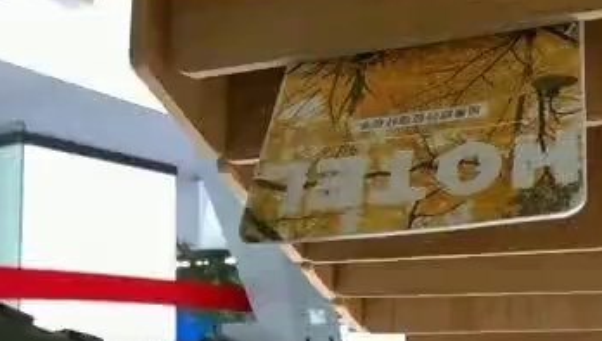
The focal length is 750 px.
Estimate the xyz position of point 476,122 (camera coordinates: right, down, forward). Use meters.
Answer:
(0.027, -0.007, 0.114)

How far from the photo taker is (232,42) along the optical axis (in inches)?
5.78

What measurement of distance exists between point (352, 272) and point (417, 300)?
0.029 meters

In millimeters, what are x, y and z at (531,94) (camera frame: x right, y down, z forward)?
(36, -12, 113)

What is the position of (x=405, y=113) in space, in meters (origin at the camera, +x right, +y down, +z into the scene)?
(0.017, -0.009, 0.122)

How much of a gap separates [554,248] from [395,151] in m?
0.080

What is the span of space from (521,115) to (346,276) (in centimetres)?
12.1

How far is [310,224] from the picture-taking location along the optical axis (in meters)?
0.116

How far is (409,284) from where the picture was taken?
216 millimetres

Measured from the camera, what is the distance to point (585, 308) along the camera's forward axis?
0.216 m

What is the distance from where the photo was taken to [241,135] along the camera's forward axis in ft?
0.568

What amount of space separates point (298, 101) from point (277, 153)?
12mm

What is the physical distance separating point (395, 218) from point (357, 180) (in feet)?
0.035

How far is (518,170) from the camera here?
0.105m

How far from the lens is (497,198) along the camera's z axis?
10.4cm

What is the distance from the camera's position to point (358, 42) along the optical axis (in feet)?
0.438

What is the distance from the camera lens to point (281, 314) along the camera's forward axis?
144.3 centimetres
